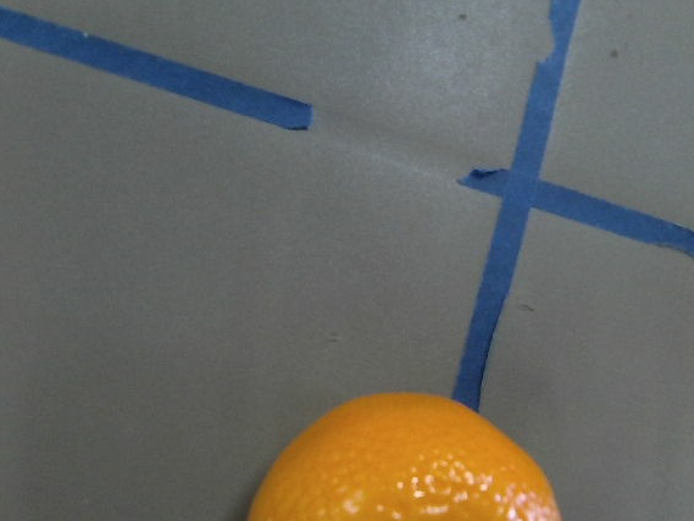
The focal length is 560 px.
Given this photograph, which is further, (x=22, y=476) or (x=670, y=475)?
(x=670, y=475)

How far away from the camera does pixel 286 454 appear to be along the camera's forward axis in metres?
0.162

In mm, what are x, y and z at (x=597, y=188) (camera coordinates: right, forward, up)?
(86, 196, 25)

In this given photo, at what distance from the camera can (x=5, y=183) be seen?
0.553ft

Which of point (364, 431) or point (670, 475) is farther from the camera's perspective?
point (670, 475)

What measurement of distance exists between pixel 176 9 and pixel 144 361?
0.113 m

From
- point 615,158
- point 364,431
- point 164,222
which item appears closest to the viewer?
point 364,431

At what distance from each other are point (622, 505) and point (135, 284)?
0.171 meters

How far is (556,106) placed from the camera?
0.198m

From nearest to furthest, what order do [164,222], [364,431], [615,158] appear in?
1. [364,431]
2. [164,222]
3. [615,158]

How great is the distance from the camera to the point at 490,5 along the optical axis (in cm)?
19.9

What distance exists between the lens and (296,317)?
0.576ft

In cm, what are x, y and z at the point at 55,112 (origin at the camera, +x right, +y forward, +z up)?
(-9.0, 17.3, 4.6)

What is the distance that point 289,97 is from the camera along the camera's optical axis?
185 mm

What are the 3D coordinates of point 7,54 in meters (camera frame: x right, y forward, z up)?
(-0.106, 0.174, 0.064)

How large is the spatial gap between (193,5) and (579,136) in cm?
13.7

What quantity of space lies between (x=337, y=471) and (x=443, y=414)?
3.4cm

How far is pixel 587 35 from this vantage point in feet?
0.666

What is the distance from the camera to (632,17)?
0.206 meters

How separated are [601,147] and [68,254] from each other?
0.179 meters

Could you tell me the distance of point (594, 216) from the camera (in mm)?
195

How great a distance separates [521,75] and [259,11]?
0.301 ft
